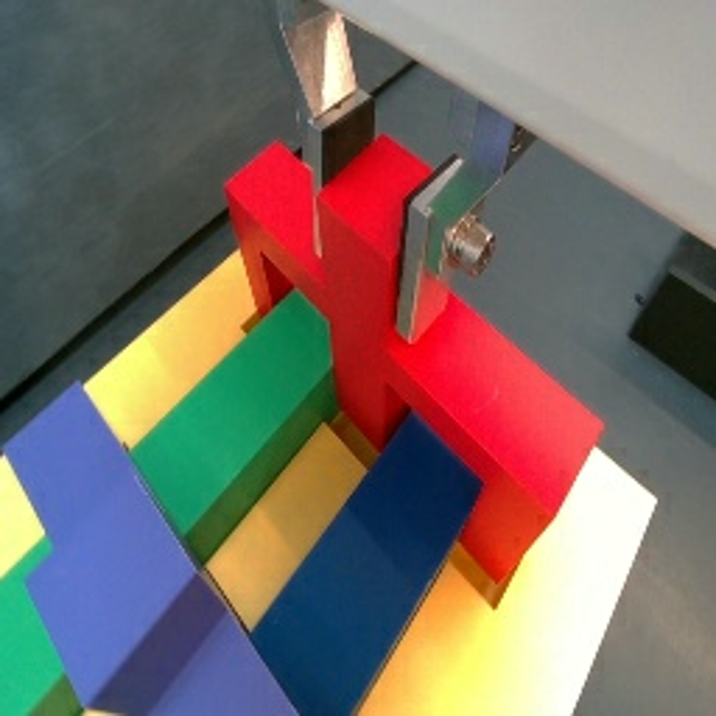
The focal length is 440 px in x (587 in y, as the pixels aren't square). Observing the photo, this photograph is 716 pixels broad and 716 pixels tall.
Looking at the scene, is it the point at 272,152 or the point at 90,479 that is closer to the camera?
the point at 90,479

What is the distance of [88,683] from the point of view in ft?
0.31

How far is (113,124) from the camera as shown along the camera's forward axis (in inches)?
11.63

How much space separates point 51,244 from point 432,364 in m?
0.26

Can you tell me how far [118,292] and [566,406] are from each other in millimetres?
285

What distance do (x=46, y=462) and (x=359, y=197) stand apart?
12.9cm

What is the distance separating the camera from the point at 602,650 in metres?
0.22

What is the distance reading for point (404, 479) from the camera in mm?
163

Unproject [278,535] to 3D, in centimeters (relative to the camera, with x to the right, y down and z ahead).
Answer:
(-3.0, 5.5, 18.5)

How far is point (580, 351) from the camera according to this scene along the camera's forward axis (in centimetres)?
29.7

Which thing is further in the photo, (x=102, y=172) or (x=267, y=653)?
(x=102, y=172)

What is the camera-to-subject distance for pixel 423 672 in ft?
0.54

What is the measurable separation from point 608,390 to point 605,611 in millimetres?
142

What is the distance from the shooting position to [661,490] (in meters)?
0.25

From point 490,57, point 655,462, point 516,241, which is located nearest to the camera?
point 490,57

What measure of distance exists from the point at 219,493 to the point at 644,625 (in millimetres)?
217

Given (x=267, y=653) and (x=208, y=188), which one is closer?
(x=267, y=653)

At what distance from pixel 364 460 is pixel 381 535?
0.233 feet

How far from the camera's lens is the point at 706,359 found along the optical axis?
10.70 inches

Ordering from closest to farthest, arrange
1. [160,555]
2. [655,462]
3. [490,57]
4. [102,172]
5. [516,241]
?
1. [490,57]
2. [160,555]
3. [655,462]
4. [102,172]
5. [516,241]

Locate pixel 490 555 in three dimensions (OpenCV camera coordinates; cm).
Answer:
(5.6, 5.8, 17.2)

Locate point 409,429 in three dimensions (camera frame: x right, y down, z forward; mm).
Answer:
(24, 20, 172)

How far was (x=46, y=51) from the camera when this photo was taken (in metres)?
0.27
